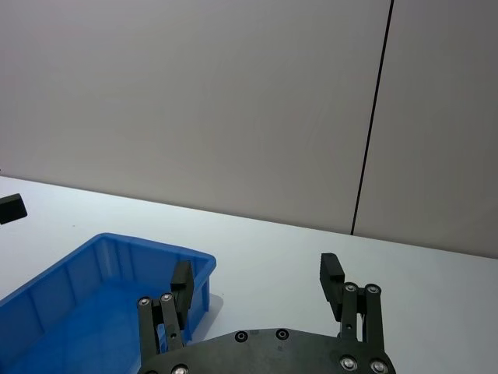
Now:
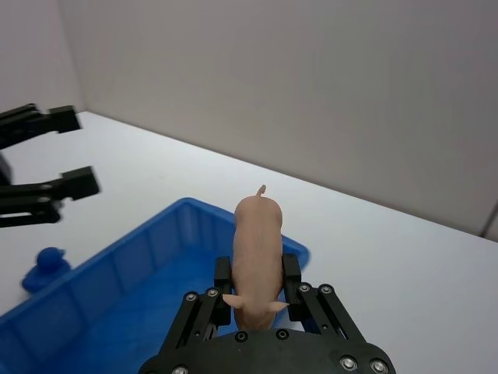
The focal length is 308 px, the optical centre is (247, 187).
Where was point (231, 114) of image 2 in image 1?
[139, 160]
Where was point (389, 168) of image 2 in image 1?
[277, 191]
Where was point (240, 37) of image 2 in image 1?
[142, 94]
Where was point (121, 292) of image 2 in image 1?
[40, 331]
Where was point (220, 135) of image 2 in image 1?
[131, 181]
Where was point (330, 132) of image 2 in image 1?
[227, 167]
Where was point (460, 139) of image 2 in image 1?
[321, 162]
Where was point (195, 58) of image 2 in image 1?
[101, 112]
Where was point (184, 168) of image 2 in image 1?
[97, 214]
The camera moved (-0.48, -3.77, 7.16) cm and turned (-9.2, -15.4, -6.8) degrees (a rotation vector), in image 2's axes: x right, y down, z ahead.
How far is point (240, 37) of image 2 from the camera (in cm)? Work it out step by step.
Match in image 1: (142, 94)
Lens distortion: small
With the camera's turn undone = (142, 94) rotated by (9.2, 15.4, 6.8) degrees = (239, 36)
Shift in x = 239 - 240 = -1 px, too small to triangulate
Depth by eye ≈ 51.2 cm
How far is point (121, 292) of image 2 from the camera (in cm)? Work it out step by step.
Match in image 1: (40, 331)
Lens distortion: small
With the camera's turn undone = (40, 331) rotated by (9.2, 15.4, 6.8) degrees = (141, 244)
Shift in y = 244 - 292 = -48 px
Pixels from centre = 244 - 187 = 57 px
Depth = (focal length × move down - pixels from centre × move ahead) / shift = (308 × (-3.77) - 57 × 7.16) / (-48) = (-1161.16 - 408.12) / (-48) = -1569.28 / (-48) = 32.7 cm
